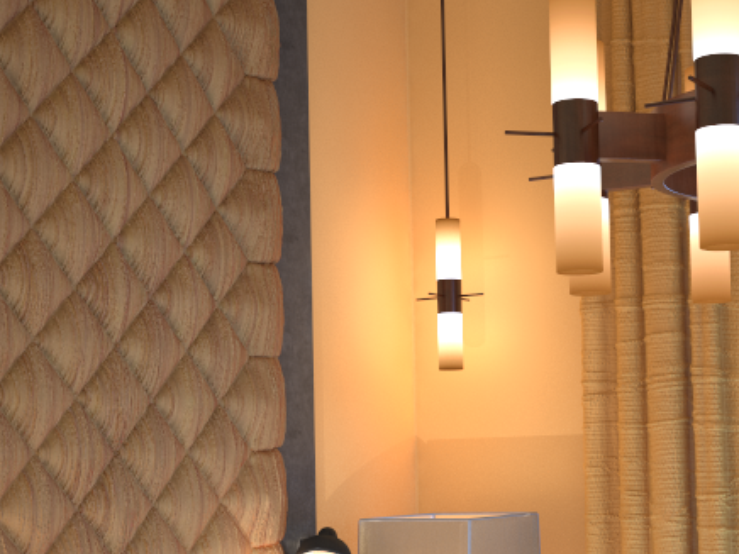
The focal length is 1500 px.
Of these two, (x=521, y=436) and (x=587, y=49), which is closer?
(x=587, y=49)

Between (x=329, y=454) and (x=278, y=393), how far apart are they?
1.51 feet

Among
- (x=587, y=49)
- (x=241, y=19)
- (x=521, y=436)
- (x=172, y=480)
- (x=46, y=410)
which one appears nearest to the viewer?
(x=587, y=49)

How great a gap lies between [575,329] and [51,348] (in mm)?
1978

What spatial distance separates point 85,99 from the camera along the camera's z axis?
416cm

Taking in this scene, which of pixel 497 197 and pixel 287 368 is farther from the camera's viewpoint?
pixel 497 197

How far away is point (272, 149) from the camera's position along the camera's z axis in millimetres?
4822

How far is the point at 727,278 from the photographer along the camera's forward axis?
3.30 metres

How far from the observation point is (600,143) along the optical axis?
279 centimetres

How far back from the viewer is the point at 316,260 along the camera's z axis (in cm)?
513

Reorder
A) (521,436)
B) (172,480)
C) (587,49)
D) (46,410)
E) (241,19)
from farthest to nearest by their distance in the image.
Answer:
(521,436) > (241,19) > (172,480) > (46,410) > (587,49)

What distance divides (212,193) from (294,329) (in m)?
0.56

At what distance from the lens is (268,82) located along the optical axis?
192 inches

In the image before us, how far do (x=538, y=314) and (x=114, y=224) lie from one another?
1.71m

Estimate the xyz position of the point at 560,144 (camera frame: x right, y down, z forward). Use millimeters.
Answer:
(352, -244, 2772)

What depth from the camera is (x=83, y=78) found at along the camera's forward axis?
419 centimetres

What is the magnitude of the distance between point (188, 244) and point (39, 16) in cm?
78

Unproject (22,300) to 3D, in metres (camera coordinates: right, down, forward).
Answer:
(-0.87, 0.06, 3.92)

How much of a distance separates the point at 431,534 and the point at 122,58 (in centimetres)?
170

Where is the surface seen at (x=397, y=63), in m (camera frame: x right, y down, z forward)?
(0.11, -0.79, 5.67)

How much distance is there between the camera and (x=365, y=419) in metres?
5.29

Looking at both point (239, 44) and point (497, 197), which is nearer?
point (239, 44)

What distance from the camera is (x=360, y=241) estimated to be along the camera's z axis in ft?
17.6
